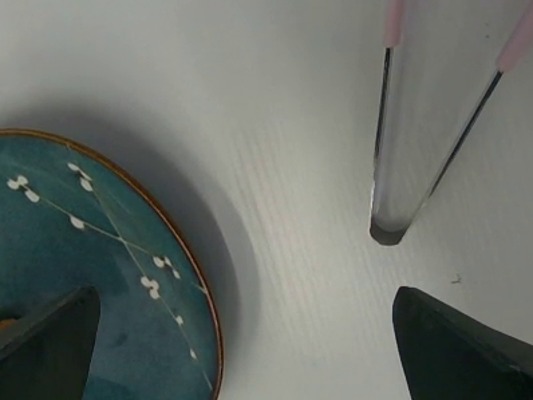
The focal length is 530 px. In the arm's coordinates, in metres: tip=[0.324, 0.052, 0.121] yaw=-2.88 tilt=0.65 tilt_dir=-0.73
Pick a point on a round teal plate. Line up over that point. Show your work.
Round teal plate: pixel (26, 220)
Going straight down, the gripper lands at: (335, 198)
Gap right in the picture ≈ -0.182 m
Gap up in the picture ≈ -0.029 m
Picture right, in the arm's axes = (cos(yaw), sin(yaw)) = (cos(-2.88), sin(-2.88)) = (-0.966, -0.259)
Picture up, in the arm's axes = (-sin(yaw), cos(yaw)) = (0.259, -0.966)
Move = gap right × picture right + gap up × picture up = -0.182 × (-0.966, -0.259) + (-0.029) × (0.259, -0.966) = (0.168, 0.075) m
Target = tip + move = (0.324, 0.052) + (0.168, 0.075) = (0.492, 0.127) m
Distance to move = √(0.168² + 0.075²) = 0.184 m
Already lined up (within 0.02 m)? 0.184 ≥ 0.02, so no
